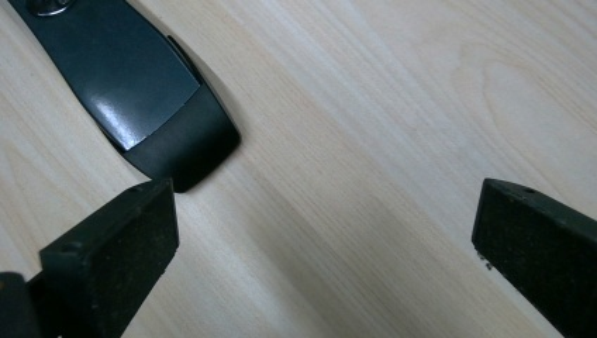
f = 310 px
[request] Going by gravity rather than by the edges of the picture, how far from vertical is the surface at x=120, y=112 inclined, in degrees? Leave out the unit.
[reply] 89
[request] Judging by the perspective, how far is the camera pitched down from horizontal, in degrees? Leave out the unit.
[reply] 82
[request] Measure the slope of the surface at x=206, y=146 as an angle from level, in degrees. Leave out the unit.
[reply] 35
